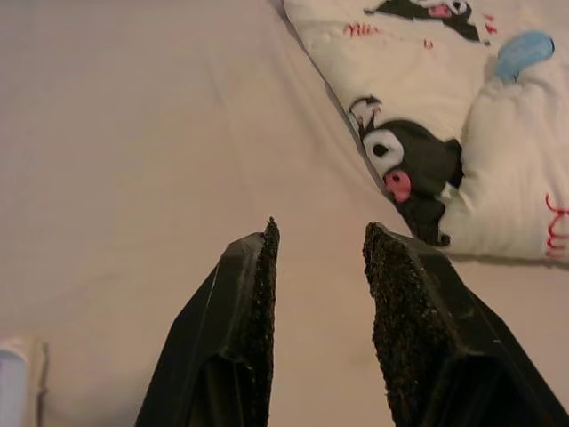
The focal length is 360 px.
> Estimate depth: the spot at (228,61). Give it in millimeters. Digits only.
602
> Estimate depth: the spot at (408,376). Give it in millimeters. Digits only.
72
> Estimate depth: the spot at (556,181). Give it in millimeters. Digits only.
372
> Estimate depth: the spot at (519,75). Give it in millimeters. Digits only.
477
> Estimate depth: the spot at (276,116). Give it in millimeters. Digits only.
525
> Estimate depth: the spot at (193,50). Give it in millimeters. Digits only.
613
